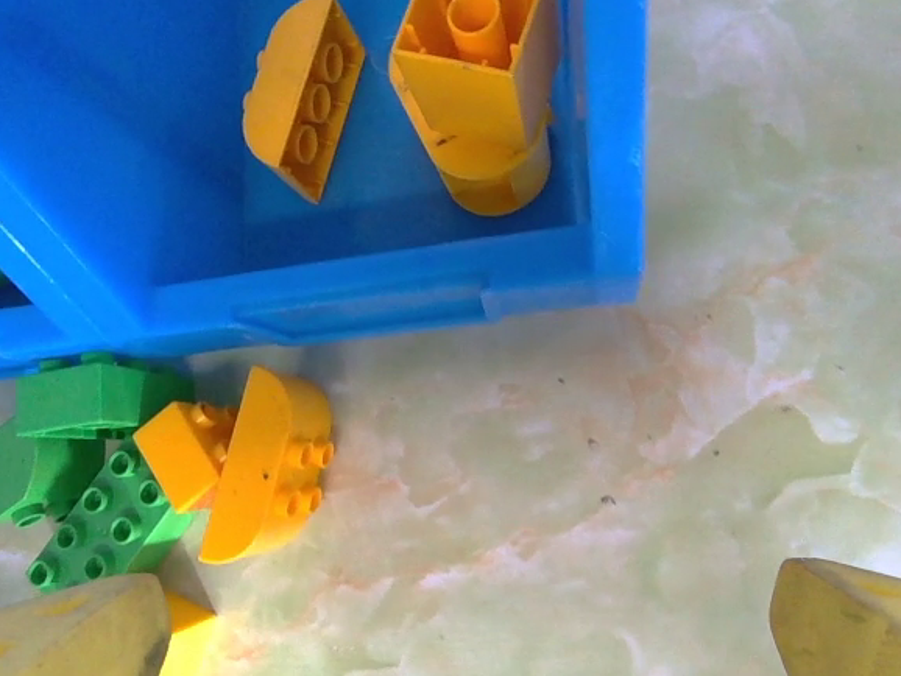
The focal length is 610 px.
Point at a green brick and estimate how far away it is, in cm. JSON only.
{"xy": [120, 530], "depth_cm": 20.7}
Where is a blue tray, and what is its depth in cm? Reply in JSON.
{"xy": [111, 187], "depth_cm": 16.8}
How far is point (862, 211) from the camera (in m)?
0.193
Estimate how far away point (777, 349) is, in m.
0.192
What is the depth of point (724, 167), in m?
0.204
